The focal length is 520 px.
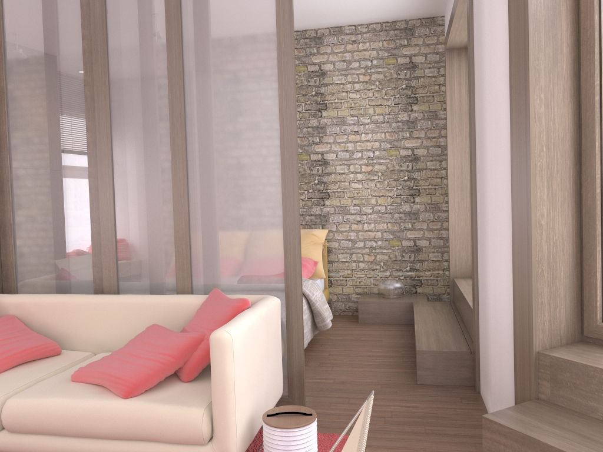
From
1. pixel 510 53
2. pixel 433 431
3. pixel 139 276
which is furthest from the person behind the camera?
pixel 139 276

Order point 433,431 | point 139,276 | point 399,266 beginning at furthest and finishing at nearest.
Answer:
point 399,266, point 139,276, point 433,431

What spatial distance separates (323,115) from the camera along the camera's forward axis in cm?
589

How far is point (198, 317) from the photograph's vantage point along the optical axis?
277 centimetres

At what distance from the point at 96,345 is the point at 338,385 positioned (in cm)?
162

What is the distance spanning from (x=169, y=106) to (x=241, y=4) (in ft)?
2.47

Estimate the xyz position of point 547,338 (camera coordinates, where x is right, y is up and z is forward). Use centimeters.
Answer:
(126, -58, 268)

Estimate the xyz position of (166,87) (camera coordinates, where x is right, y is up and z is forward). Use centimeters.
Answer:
(-85, 87, 329)

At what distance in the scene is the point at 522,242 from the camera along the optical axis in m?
2.66

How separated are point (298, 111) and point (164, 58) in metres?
2.80

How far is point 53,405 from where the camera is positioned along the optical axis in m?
2.28

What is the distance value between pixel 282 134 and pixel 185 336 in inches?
50.8

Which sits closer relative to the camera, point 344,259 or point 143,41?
point 143,41

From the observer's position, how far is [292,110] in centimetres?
307

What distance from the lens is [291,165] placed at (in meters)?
3.09

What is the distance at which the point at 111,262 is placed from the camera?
3.41 meters

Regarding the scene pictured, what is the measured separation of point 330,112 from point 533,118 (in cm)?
346

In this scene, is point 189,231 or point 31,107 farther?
point 31,107

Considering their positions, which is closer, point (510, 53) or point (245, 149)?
point (510, 53)

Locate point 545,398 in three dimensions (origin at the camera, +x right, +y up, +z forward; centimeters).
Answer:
(122, -87, 261)

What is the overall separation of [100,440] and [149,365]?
36 cm

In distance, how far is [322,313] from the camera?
4504 millimetres

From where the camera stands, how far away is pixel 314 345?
4.69m
